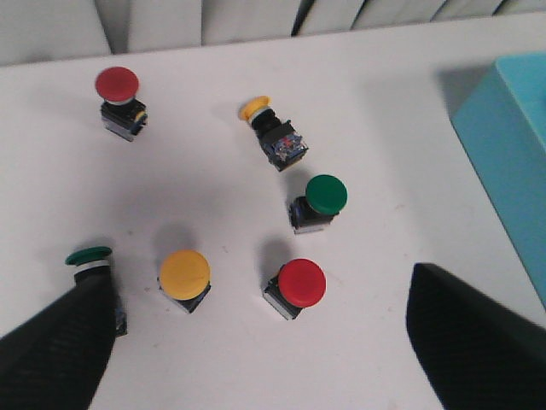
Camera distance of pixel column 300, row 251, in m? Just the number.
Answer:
0.426
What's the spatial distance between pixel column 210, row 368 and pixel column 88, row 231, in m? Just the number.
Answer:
0.170
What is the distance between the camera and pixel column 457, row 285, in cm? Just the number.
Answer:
8.9
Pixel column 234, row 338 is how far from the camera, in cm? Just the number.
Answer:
38.1
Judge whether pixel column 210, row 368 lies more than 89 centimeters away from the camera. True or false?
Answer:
False
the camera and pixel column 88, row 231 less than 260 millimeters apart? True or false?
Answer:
False
